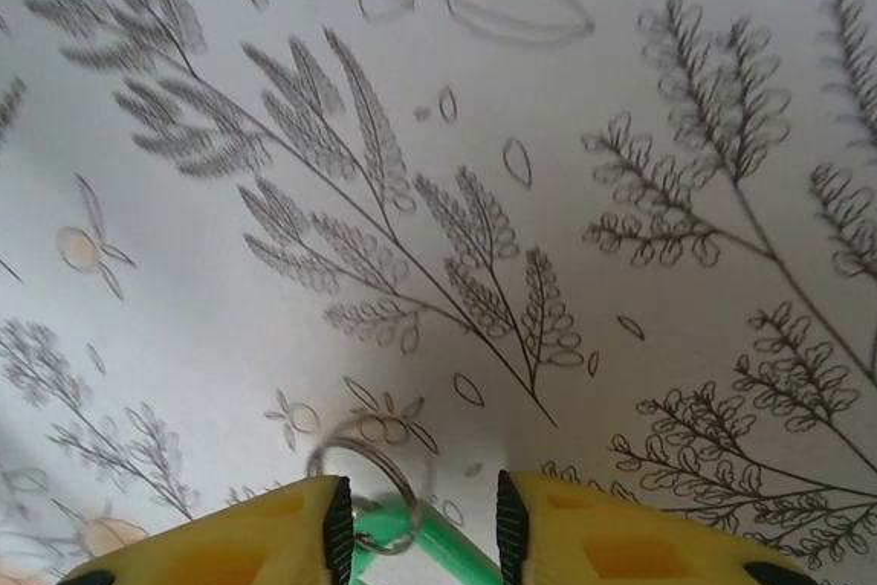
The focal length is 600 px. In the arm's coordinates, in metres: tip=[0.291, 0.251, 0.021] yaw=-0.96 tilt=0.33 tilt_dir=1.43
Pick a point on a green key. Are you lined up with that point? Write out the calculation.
Green key: at (443, 555)
Where the gripper would land: (436, 471)
Gap right in the picture ≈ 0.001 m
Gap up in the picture ≈ -0.016 m
Picture right, in the arm's axes = (cos(yaw), sin(yaw)) = (cos(-0.96), sin(-0.96)) = (0.574, -0.819)
Picture up, in the arm's axes = (-sin(yaw), cos(yaw)) = (0.819, 0.574)
Move = gap right · picture right + gap up · picture up = 0.001 · (0.574, -0.819) + (-0.016) · (0.819, 0.574) = (-0.013, -0.010) m
New position = tip + move = (0.291, 0.251) + (-0.013, -0.010) = (0.278, 0.241) m
Length of the move = √((-0.013)² + (-0.010)²) = 0.016 m
Lined up (within 0.02 m)? 0.016 < 0.02, so yes
